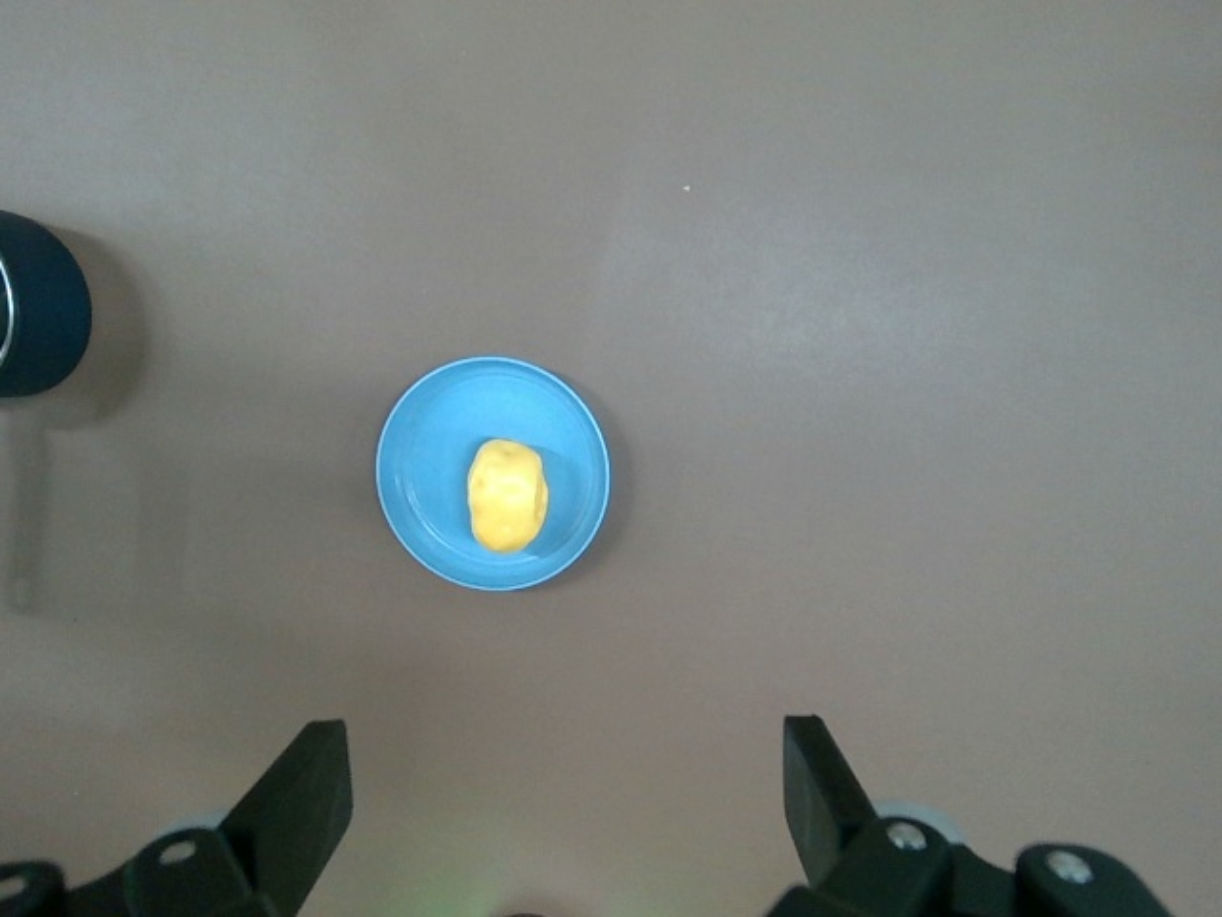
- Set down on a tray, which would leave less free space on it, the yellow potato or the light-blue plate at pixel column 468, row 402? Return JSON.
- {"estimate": "the light-blue plate"}
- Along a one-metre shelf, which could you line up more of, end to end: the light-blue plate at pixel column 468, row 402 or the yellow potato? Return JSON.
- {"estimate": "the yellow potato"}
